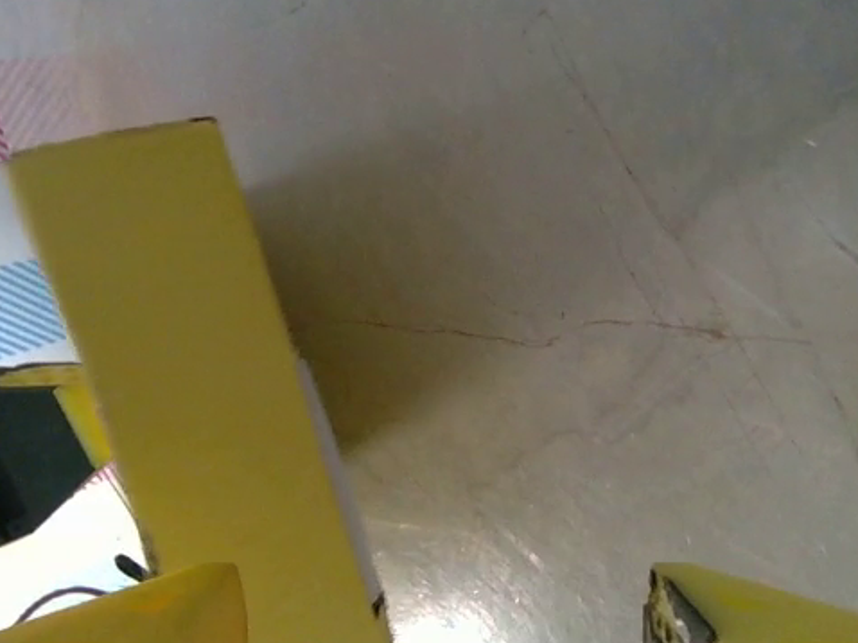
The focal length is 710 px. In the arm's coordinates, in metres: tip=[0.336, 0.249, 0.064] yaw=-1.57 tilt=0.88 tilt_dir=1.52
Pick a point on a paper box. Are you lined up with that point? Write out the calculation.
Paper box: pixel (207, 403)
Spot straight below the gripper: (666, 458)
Offset right in the picture ≈ -0.053 m
Offset up in the picture ≈ 0.010 m
Picture right, in the arm's axes = (cos(yaw), sin(yaw)) = (cos(-1.57), sin(-1.57)) = (0.001, -1.000)
Picture up, in the arm's axes = (-sin(yaw), cos(yaw)) = (1.000, 0.001)
Move = offset right × picture right + offset up × picture up = -0.053 × (0.001, -1.000) + 0.010 × (1.000, 0.001) = (0.010, 0.053) m
New position = tip + move = (0.336, 0.249) + (0.010, 0.053) = (0.346, 0.302) m
Length of the move = √(0.010² + 0.053²) = 0.054 m
Lined up (within 0.02 m)? 0.054 ≥ 0.02, so no
